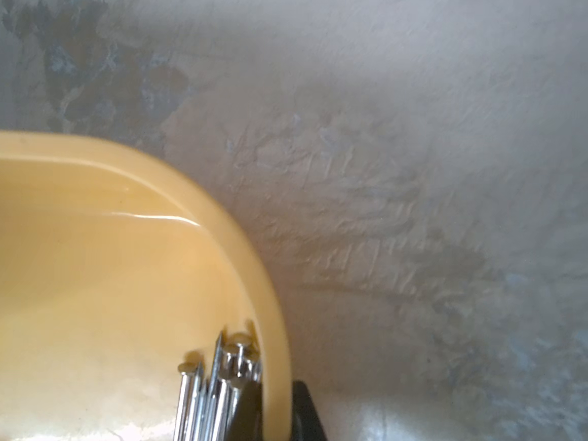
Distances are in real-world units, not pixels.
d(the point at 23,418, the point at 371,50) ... 19 cm
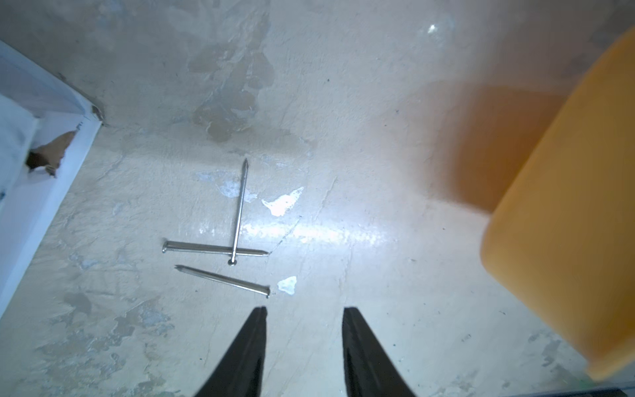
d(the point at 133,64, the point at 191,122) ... 4 cm
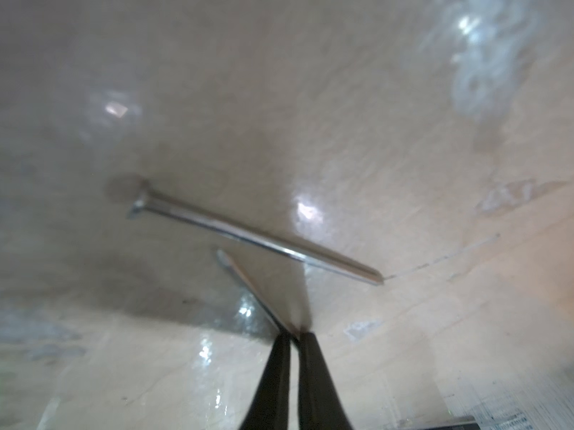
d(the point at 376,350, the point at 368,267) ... 7 cm
